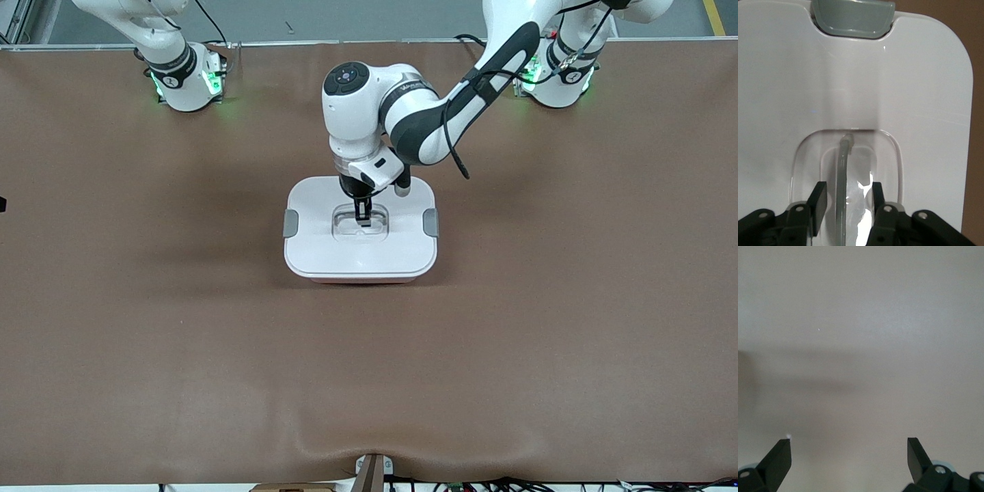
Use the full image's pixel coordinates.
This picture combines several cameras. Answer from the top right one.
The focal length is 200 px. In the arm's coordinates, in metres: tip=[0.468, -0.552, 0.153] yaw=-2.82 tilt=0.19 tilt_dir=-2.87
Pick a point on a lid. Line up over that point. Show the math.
Lid: pixel (762, 93)
Going straight down, the gripper lands at: (847, 197)
Offset right in the image: about -0.063 m
Offset up in the image: about 0.089 m
Image right, in the arm's axes = (cos(yaw), sin(yaw)) = (cos(-2.82), sin(-2.82)) = (-0.949, -0.316)
Image up, in the arm's axes = (-sin(yaw), cos(yaw)) = (0.316, -0.949)
Move = offset right * image right + offset up * image up = -0.063 * (-0.949, -0.316) + 0.089 * (0.316, -0.949) = (0.088, -0.065) m
New position = tip + move = (0.468, -0.552) + (0.088, -0.065) = (0.556, -0.617) m
Length of the move = sqrt(0.088^2 + (-0.065)^2) = 0.109 m
Lined up before moving (within 0.02 m)? 0.109 >= 0.02, so no
